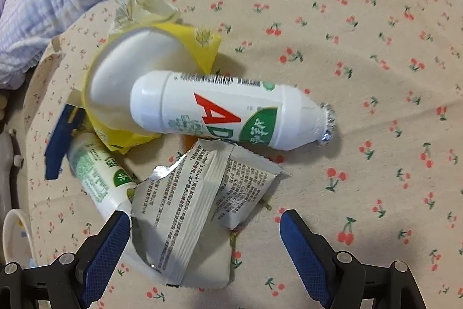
<question>the white bottle at <231, 108> how wide
No need to be exact.</question>
<answer>0.03 m</answer>
